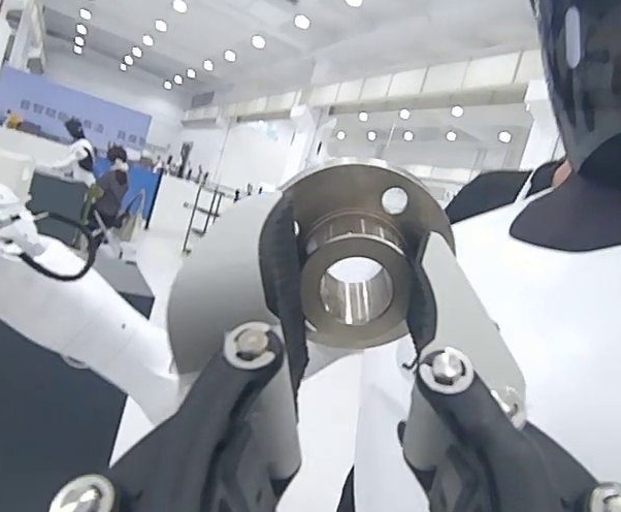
- distance camera the spot at pixel (x=516, y=41)
Reply in plain English.
- The camera is 623.6cm from the spot at pixel (x=516, y=41).
- From the viewpoint of this shot, is the spot at pixel (x=62, y=320) under 40cm away?
- No.
- The spot at pixel (x=50, y=124) from the spot at pixel (x=138, y=89), distance? Reply in plain English.
- Estimated: 145.5cm.
- Which is nearest the camera out of the spot at pixel (x=349, y=193) and the spot at pixel (x=590, y=78)? Reply in plain English.
- The spot at pixel (x=349, y=193), I think.
- Can you tell how far the spot at pixel (x=162, y=479) is from the camera? Reply in plain English.
- It's about 7.3cm away.
- Depth to the spot at pixel (x=50, y=124), please. Reply in plain English.
- About 697.0cm from the camera.
- Tell me how far into the scene the spot at pixel (x=138, y=89) sits, measured from the camera. Reply in plain English.
- The spot at pixel (x=138, y=89) sits about 777.4cm away.
